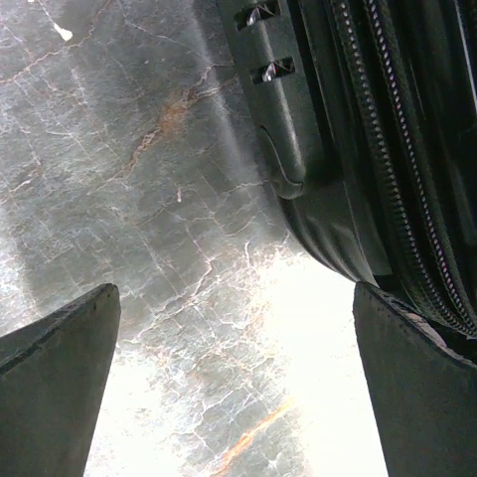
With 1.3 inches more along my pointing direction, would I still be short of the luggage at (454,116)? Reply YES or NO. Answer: NO
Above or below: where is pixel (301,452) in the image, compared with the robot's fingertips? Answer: below
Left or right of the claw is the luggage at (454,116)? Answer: right
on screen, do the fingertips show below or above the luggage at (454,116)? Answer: below
